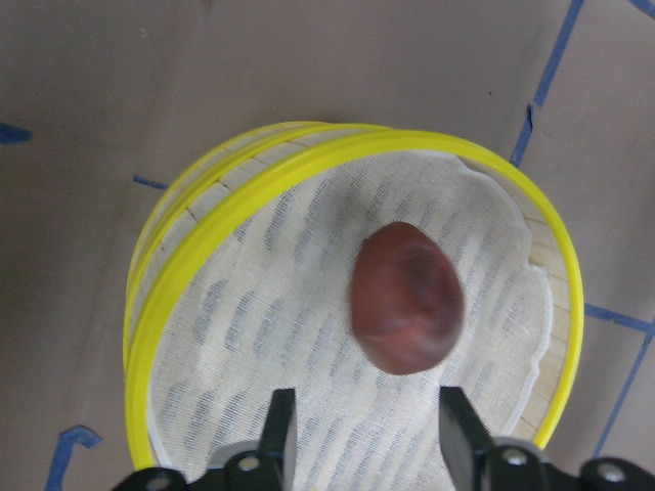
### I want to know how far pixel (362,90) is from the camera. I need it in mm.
298 mm.

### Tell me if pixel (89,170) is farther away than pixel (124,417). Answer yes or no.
No.

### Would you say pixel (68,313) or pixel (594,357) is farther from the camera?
Pixel (594,357).

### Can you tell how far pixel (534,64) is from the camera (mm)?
339 mm.

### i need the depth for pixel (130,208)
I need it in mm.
266 mm.

